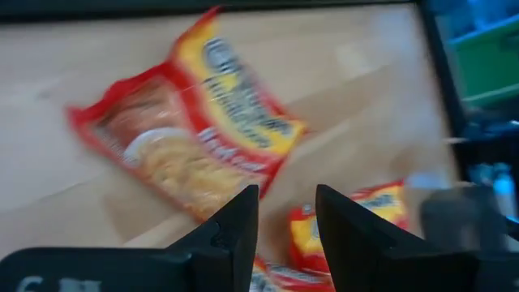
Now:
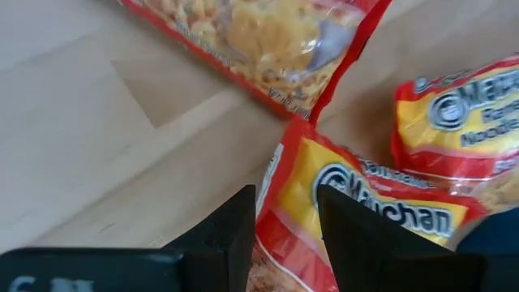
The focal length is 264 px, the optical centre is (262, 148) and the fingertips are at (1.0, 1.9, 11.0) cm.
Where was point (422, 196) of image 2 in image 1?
[311, 289]
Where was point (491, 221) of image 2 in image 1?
out of view
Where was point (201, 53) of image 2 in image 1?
[166, 196]
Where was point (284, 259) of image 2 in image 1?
out of view
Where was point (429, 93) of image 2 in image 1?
[312, 216]
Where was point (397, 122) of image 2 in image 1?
[292, 235]
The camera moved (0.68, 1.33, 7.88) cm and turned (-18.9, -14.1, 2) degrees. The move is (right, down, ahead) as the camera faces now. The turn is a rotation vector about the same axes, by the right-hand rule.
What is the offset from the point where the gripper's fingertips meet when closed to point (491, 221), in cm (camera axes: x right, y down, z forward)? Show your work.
Match in image 1: out of view, so can't triangulate
Depth ~ 25.5 cm
Right of the camera ~ 22.6 cm
Down from the camera ~ 7.1 cm
Offset = (right, down, depth) - fingertips = (22.6, 7.1, 25.5) - (1.0, 1.9, 11.0) = (21.6, 5.2, 14.5) cm
Is that point where the fingertips would close? no
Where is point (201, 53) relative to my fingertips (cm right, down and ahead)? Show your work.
Match in image 1: (166, 196)
Lens distortion: small
With the camera's turn undone = (166, 196) rotated by (18.9, 14.1, -2) degrees = (236, 109)
Shift in y = 109 - 53 = 56 px
Pixels from centre = 109 - 148 = -39 px
Depth = (focal length * move down - pixels from centre * move ahead) / shift = (264 * 1.33 - (-39) * 7.88) / 56 = (351.12 - (-307.32)) / 56 = 658.44 / 56 = 11.8 cm
Right of the camera = (x - centre x) * depth / focal length = (201 - 262) * 11.8 / 264 = -2.7 cm
Down from the camera = (y - centre y) * depth / focal length = (53 - 148) * 11.8 / 264 = -4.2 cm
Offset = (right, down, depth) - fingertips = (-2.7, -4.2, 11.8) - (1.0, 1.9, 11.0) = (-3.7, -6.1, 0.8) cm
Is that point where the fingertips would close? no
